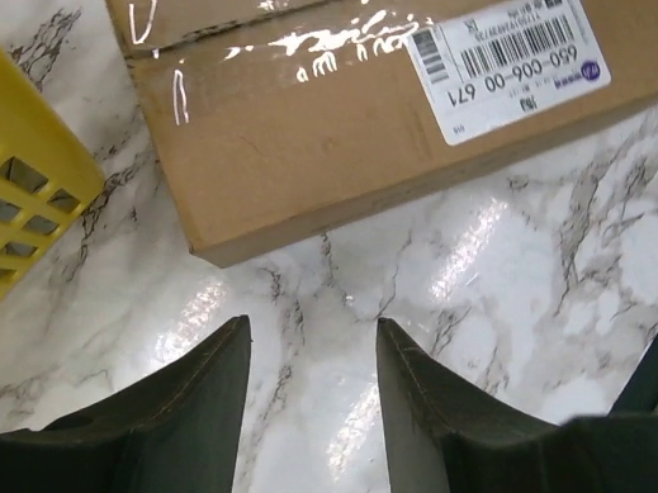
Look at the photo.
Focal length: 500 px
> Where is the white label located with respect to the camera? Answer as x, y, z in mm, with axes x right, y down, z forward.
63, -78, 190
